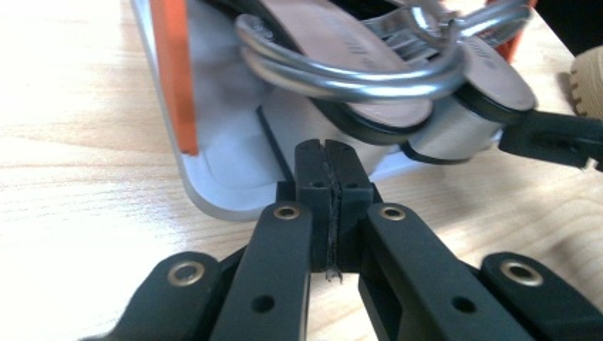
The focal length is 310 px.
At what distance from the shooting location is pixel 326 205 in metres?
0.078

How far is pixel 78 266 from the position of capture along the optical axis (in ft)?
0.352

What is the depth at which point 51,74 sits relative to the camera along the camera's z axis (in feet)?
0.440

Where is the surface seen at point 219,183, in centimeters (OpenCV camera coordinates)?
(-3.4, 0.6, 12.9)

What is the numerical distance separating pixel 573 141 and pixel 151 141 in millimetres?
204

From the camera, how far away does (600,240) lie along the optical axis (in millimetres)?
235

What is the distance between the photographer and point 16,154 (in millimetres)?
116

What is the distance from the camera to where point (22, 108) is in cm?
12.3

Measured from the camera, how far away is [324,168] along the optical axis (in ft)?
0.285

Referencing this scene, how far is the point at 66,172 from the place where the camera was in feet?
0.391

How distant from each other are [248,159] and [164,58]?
0.053m

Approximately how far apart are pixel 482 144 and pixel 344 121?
11.9 cm

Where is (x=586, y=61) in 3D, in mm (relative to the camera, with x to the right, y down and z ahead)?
(306, -117, 329)

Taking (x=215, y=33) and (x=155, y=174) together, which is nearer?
(x=155, y=174)

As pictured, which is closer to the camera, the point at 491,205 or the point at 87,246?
the point at 87,246

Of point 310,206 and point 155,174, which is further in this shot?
point 155,174

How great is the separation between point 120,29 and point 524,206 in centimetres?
27.8
